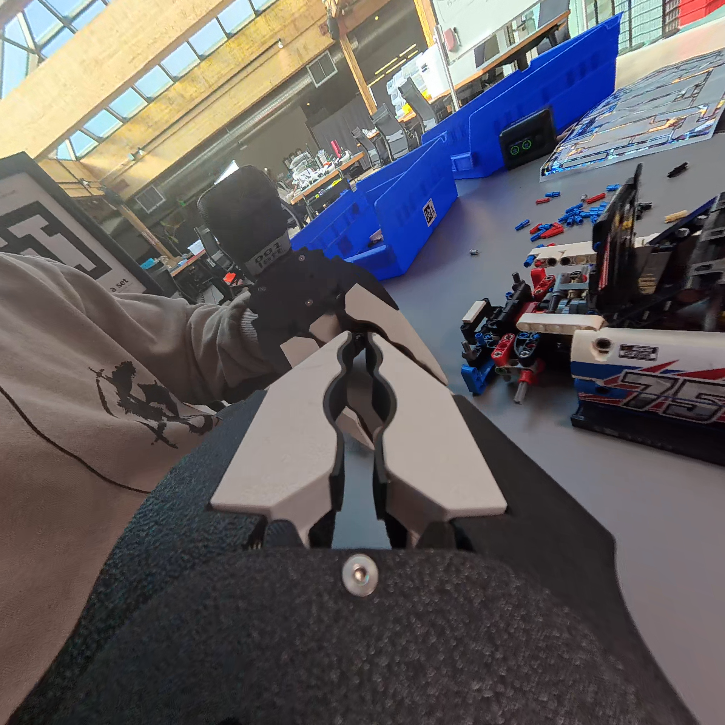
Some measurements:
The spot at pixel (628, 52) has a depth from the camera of 144.3 in.
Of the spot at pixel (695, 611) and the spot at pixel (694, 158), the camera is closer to the spot at pixel (695, 611).
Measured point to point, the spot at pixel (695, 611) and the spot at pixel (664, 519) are 1.2 in apart.
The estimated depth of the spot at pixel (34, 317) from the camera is 10.6 in.
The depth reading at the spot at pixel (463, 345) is 8.3 in.
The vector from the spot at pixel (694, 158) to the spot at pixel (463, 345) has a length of 12.0 in.
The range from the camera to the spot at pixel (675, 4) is 126.0 in.
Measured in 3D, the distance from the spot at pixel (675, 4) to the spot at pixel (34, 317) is 234.1 in.
